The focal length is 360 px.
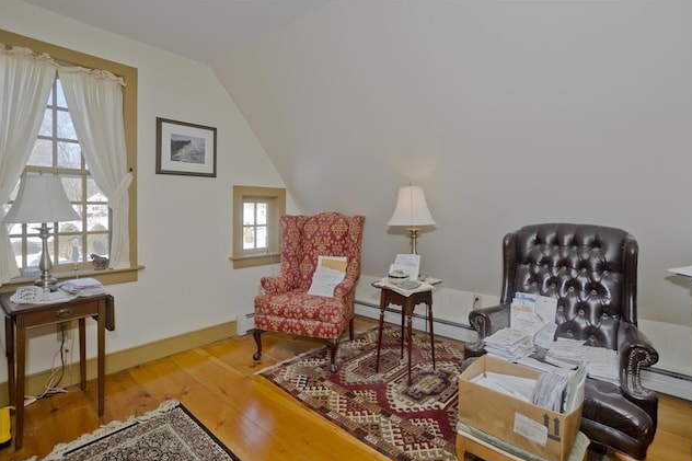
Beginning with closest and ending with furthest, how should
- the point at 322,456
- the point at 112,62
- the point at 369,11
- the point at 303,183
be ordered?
1. the point at 322,456
2. the point at 369,11
3. the point at 112,62
4. the point at 303,183

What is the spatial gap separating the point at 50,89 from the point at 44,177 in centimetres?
79

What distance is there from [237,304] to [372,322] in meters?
1.49

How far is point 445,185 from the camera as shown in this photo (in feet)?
9.37

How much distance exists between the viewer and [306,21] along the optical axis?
2.45m

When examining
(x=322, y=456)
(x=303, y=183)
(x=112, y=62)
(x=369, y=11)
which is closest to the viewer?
(x=322, y=456)

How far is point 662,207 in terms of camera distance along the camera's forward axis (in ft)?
6.92

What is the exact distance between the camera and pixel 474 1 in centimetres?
189

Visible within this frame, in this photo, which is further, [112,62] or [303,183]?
[303,183]

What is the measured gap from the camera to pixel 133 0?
2.25m

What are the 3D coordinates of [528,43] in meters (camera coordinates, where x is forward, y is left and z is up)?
(1.92, -0.99, 1.01)

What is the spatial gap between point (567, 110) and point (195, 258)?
307cm

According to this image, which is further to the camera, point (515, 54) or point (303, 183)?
point (303, 183)

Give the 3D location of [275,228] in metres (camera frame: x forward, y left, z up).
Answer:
(4.09, 0.81, 0.03)

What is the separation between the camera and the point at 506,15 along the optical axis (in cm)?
187

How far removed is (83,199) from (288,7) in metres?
2.02

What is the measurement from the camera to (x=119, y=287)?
277 centimetres

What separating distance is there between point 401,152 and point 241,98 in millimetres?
1658

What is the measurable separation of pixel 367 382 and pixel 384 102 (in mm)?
2061

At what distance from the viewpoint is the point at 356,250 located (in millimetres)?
3288

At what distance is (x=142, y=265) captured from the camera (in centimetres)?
289

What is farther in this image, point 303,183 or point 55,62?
point 303,183

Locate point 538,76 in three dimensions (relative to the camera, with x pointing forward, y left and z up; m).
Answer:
(2.01, -1.09, 0.88)
